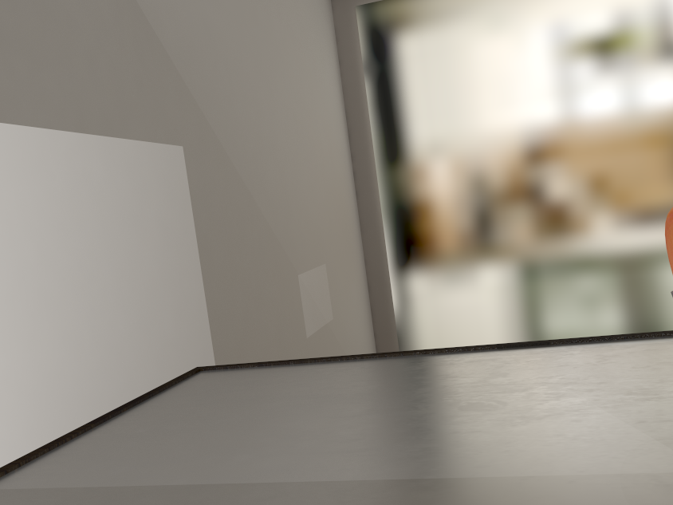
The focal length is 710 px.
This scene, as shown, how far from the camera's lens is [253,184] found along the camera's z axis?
2.88 m

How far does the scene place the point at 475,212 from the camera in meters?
4.35

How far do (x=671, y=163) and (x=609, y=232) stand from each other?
51cm

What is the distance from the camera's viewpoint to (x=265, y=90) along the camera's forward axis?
3.15m

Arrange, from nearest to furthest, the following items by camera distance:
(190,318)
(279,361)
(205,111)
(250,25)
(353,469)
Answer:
1. (353,469)
2. (279,361)
3. (190,318)
4. (205,111)
5. (250,25)

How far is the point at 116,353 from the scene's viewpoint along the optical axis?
5.99 ft

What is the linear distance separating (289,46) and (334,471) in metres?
3.20

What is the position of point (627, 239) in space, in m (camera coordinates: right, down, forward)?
(1.70, -0.07, 4.13)

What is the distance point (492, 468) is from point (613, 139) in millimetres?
3934

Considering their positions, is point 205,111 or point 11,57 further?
point 205,111

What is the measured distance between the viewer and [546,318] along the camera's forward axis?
14.1 feet

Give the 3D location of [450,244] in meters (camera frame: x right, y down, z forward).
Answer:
(0.71, -0.05, 4.40)

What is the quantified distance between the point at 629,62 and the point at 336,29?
1.76 metres

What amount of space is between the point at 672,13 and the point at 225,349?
3208 mm

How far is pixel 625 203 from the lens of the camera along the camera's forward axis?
412 centimetres

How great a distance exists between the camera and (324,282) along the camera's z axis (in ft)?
12.1

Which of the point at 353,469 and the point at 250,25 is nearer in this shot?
the point at 353,469

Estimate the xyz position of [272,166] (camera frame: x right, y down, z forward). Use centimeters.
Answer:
(-28, -38, 311)

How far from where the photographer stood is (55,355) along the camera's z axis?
1.60m

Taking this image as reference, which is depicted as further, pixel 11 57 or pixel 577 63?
pixel 577 63

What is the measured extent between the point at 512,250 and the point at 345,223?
1031 mm

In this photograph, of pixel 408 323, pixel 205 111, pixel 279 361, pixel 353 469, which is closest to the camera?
pixel 353 469

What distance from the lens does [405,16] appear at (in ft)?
14.3
